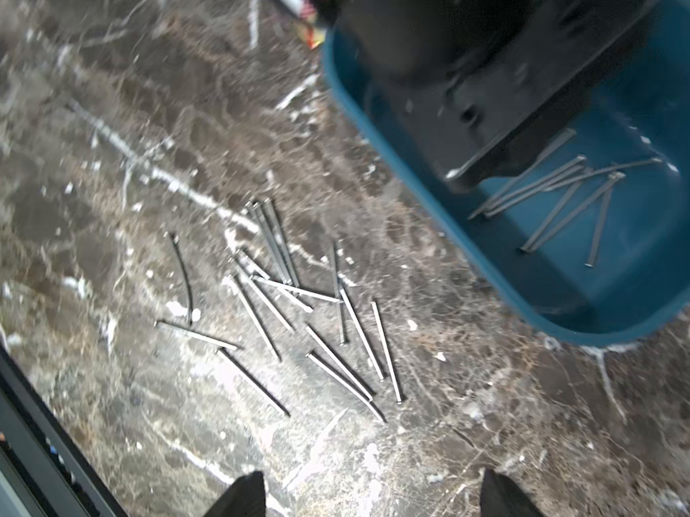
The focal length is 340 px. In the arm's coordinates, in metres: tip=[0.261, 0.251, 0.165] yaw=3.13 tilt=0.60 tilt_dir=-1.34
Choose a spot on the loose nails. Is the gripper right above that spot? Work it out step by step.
Loose nails: at (300, 303)
Going straight down, the gripper lands at: (403, 396)
Offset right in the picture ≈ -0.077 m
Offset up in the picture ≈ 0.062 m
Picture right, in the arm's axes = (cos(yaw), sin(yaw)) = (cos(3.13), sin(3.13)) = (-1.000, 0.012)
Picture up, in the arm's axes = (-sin(yaw), cos(yaw)) = (-0.012, -1.000)
Move = offset right × picture right + offset up × picture up = -0.077 × (-1.000, 0.012) + 0.062 × (-0.012, -1.000) = (0.076, -0.063) m
Target = tip + move = (0.261, 0.251) + (0.076, -0.063) = (0.337, 0.188) m
Distance to move = √(0.076² + (-0.063)²) = 0.099 m
Lined up (within 0.02 m)? 0.099 ≥ 0.02, so no
